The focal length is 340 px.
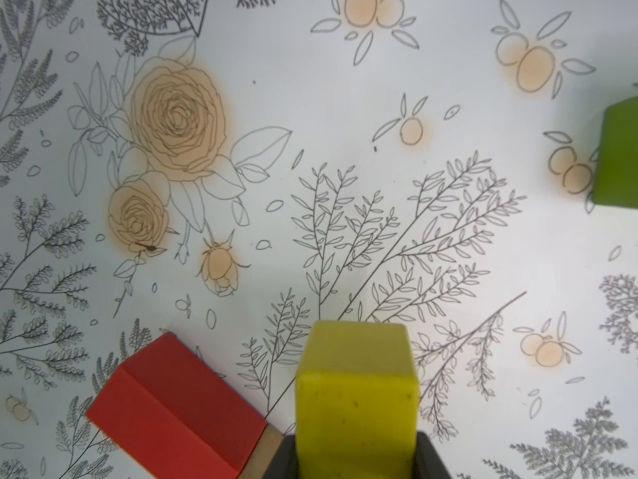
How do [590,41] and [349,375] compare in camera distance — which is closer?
[349,375]

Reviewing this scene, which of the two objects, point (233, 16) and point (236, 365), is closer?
point (233, 16)

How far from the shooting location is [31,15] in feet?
0.47

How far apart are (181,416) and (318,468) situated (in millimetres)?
70

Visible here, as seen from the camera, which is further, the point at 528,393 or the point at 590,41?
the point at 528,393

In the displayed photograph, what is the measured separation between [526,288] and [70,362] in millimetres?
204

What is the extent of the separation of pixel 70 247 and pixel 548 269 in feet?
0.64

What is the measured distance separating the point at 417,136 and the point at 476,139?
0.066ft

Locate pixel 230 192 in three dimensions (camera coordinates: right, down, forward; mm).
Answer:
(-34, -17, 137)

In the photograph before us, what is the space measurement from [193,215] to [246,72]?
0.06m

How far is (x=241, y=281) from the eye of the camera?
14.2 centimetres

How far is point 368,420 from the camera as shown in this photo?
0.239 ft

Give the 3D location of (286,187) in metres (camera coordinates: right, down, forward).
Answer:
(-0.011, -0.018, 0.132)

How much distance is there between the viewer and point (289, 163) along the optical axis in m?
0.13

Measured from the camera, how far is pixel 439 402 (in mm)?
131

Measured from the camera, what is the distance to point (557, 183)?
11.0 cm

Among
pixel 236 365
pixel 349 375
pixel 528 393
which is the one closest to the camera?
pixel 349 375

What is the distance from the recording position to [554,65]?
10.6 centimetres

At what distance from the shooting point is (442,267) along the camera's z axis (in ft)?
0.40

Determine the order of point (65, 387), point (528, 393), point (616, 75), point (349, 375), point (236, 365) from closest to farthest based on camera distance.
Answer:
point (349, 375) → point (616, 75) → point (528, 393) → point (236, 365) → point (65, 387)

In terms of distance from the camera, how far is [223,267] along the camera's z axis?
0.14 m

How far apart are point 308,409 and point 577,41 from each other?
131 millimetres

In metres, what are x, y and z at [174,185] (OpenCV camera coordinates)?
(-0.056, -0.020, 0.142)
